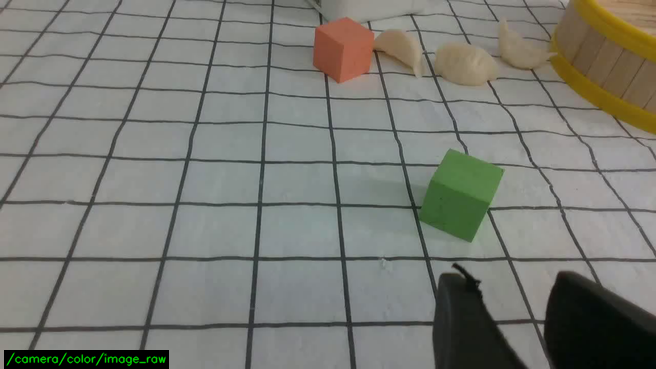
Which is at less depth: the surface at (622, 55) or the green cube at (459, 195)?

the green cube at (459, 195)

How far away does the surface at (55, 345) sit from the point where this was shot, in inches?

approximately 8.4 inches

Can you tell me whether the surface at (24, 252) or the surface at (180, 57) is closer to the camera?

the surface at (24, 252)

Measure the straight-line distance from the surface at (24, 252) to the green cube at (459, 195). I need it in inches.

approximately 9.4 inches

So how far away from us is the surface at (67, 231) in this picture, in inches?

approximately 10.2 inches

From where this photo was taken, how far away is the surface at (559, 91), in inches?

approximately 16.3 inches

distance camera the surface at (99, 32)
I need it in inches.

approximately 16.3 inches

